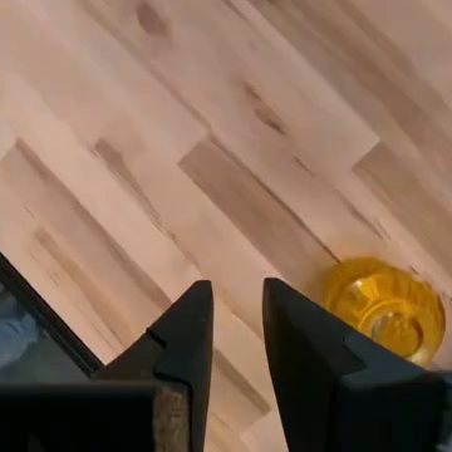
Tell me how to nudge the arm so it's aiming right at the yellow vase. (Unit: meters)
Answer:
0.099 m right, 0.073 m down
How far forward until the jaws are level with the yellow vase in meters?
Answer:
Around 0.123 m
